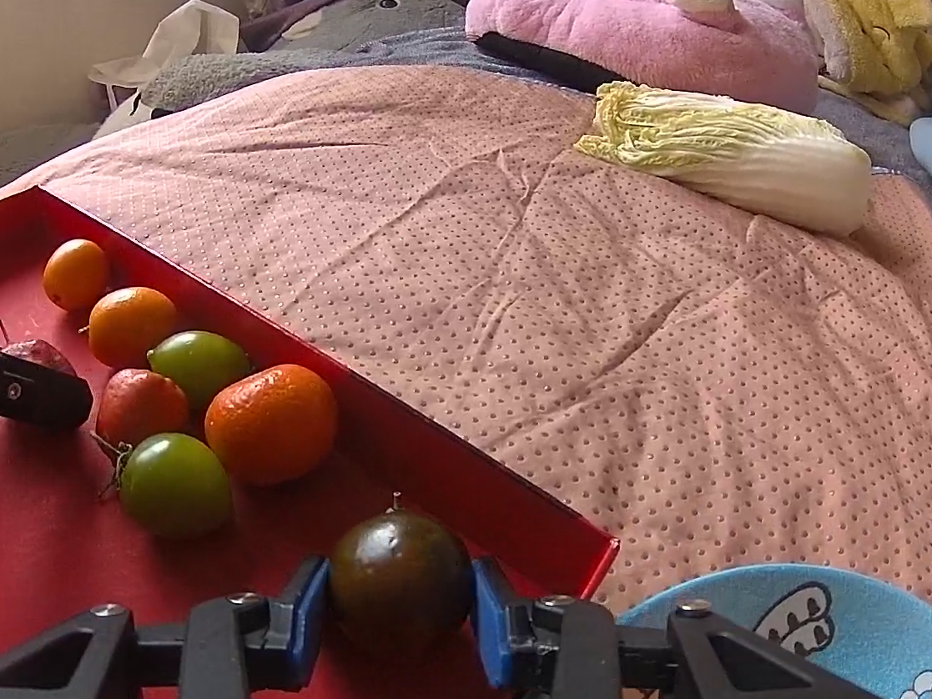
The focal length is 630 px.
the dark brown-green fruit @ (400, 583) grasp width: 3.1 centimetres
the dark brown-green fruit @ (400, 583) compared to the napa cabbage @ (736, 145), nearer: the dark brown-green fruit
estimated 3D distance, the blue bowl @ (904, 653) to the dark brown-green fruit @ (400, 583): 16.8 centimetres
